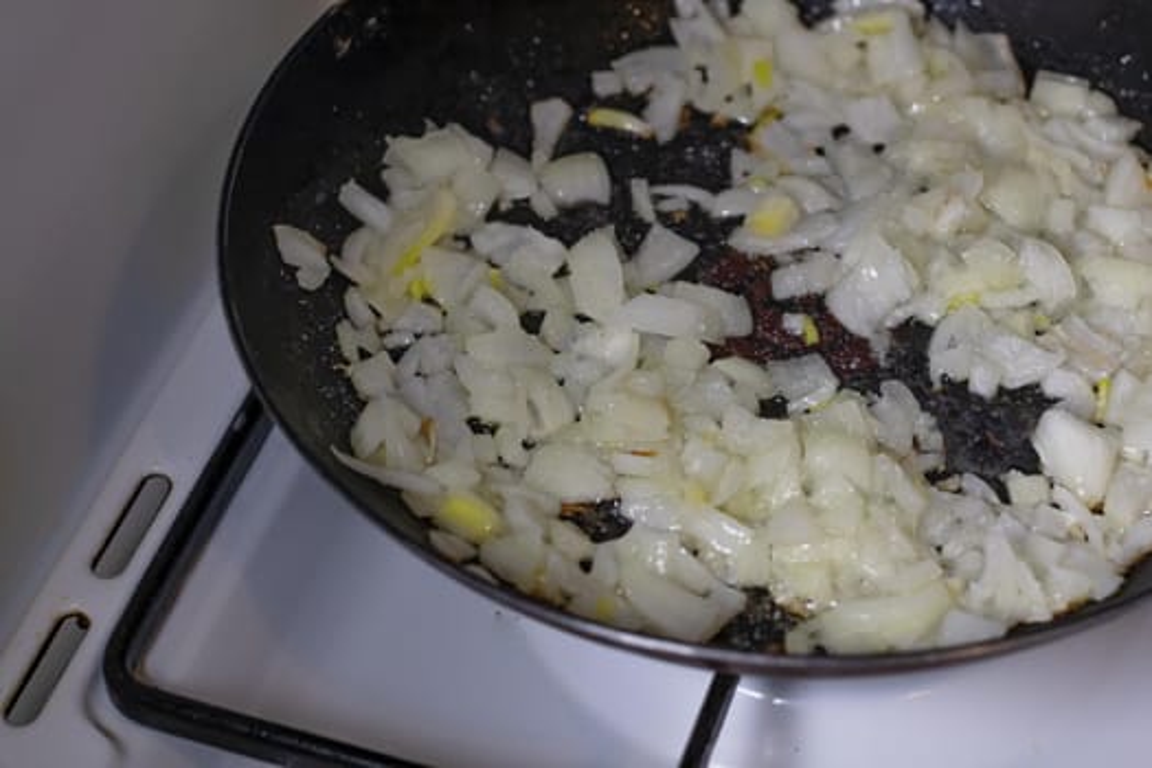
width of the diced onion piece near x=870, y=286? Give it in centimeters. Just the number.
1.6
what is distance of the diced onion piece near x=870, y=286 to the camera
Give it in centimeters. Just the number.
53.8
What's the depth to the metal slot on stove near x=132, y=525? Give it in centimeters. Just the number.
51.0
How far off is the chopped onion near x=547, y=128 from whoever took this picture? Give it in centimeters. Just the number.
57.5
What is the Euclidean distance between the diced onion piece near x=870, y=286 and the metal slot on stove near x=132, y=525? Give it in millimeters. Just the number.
181
